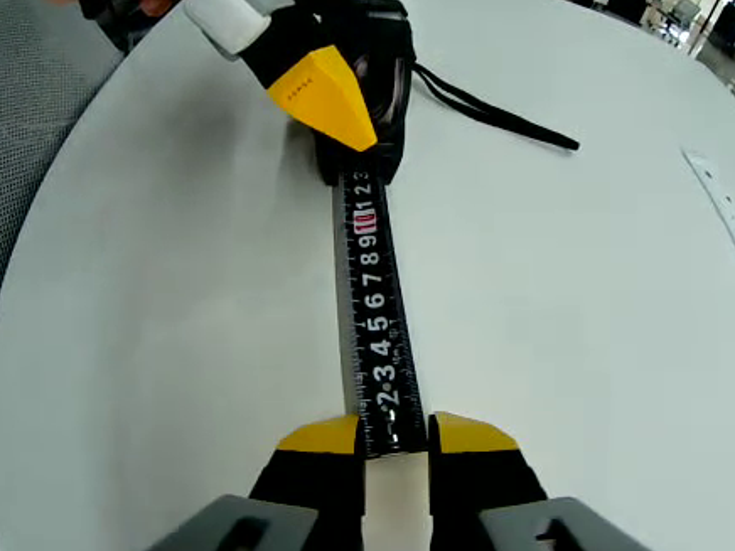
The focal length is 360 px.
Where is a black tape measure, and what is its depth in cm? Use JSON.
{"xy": [385, 378], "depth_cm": 12.3}
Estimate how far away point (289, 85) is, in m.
0.119
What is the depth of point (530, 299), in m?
0.161
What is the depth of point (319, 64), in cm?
11.5
